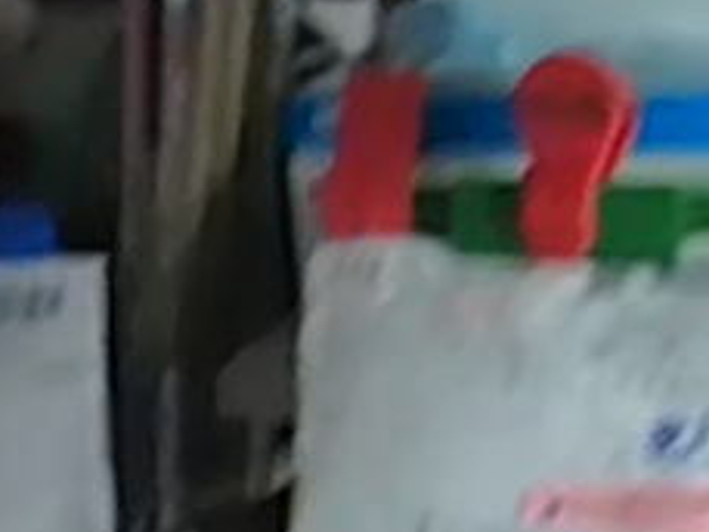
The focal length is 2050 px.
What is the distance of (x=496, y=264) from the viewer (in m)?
0.596

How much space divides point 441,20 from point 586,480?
0.661 feet

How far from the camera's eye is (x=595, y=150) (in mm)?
576

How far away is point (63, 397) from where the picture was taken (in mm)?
581

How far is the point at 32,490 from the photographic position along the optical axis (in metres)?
0.584

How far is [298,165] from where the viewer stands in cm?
66.7

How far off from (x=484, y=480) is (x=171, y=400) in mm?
130

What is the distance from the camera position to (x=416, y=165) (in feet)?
2.041

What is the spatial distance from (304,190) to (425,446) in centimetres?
11.6

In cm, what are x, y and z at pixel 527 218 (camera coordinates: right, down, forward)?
(5.0, -1.4, 59.1)

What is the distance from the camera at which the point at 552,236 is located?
23.16 inches

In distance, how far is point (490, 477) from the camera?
1.903ft

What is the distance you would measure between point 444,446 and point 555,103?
4.05 inches

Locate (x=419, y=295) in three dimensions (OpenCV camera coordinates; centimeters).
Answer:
(1.9, 0.9, 60.1)

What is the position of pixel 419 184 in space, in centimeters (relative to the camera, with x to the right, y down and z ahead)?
(2.0, -2.5, 61.8)

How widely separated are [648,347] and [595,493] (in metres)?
0.044

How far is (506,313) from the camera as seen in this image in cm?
59.3

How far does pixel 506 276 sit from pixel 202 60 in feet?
0.407
